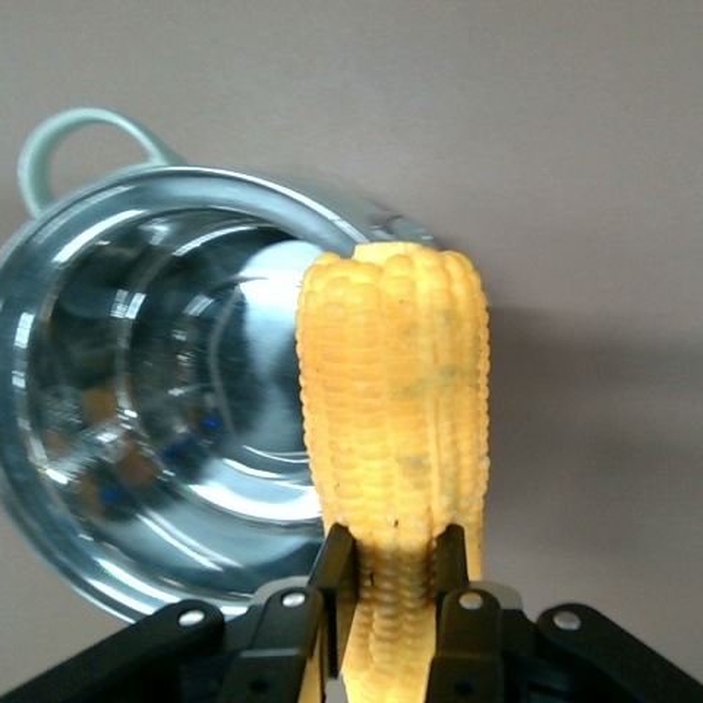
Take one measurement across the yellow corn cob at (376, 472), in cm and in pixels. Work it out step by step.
Physical size: about 4.9 cm
Edges: (312, 475), (487, 469)
Size in the image = sqrt((487 - 312)^2 + (475 - 469)^2) = 175 px
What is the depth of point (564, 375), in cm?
38.7
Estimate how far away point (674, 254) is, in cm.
36.4
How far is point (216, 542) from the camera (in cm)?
32.6
